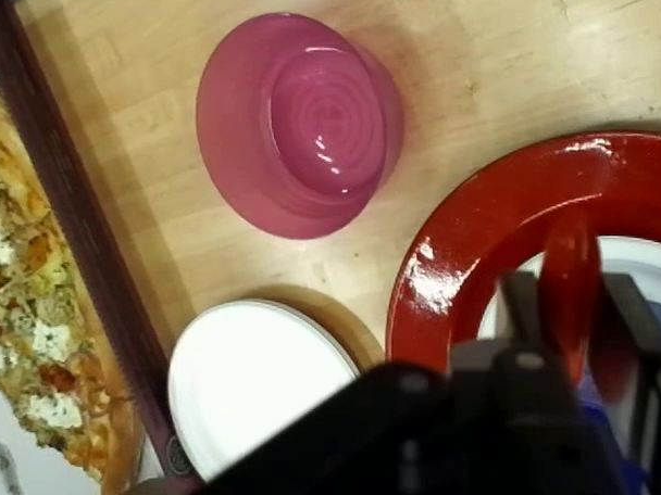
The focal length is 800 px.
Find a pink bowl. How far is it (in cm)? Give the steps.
Pixel: (300, 114)
Endpoints: (237, 212), (348, 40)
Apparent size = √((348 - 237)² + (212 - 40)²) = 205 px
True size ≈ 11.4 cm
Distance = focal length × true size / apparent size = 800 × 11.4 / 205 = 44.5 cm
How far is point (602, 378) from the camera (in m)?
0.166
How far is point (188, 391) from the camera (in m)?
0.539
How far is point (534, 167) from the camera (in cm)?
38.8
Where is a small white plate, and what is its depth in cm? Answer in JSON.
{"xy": [261, 364], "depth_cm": 50.8}
